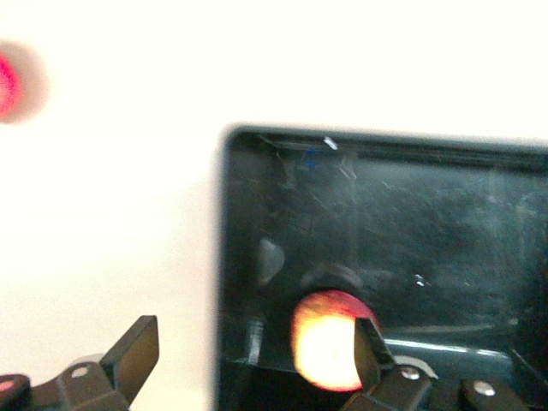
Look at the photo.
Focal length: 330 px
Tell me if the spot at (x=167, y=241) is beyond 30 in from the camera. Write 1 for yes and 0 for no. 0
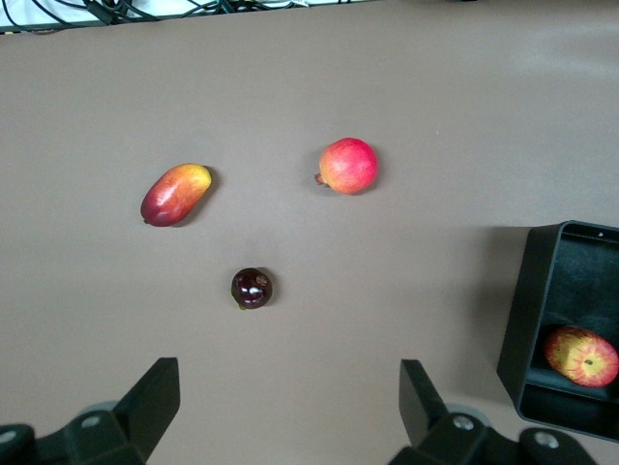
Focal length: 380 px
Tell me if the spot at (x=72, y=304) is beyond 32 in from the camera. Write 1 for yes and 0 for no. 0
